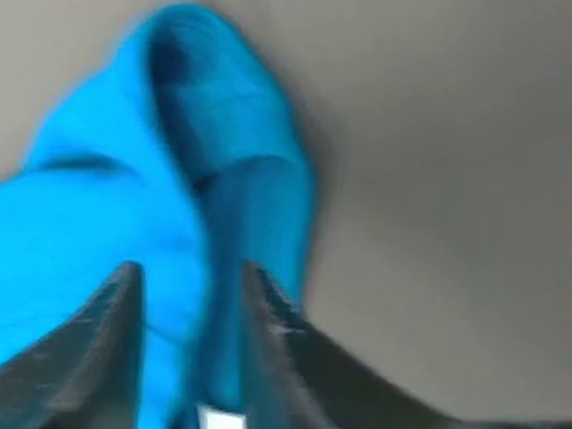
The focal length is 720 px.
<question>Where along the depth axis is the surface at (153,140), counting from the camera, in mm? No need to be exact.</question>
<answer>173mm</answer>
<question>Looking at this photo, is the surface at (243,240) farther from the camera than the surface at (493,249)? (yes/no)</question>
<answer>yes</answer>
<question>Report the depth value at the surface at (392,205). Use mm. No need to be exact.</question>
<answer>157mm</answer>
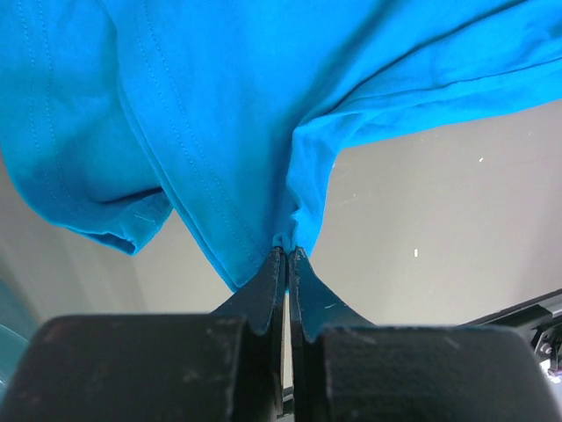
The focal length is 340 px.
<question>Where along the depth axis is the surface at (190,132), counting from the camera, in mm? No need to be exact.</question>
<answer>180mm</answer>
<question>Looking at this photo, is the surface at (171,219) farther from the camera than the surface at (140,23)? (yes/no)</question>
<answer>yes</answer>
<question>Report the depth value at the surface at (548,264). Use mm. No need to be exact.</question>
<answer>375mm</answer>
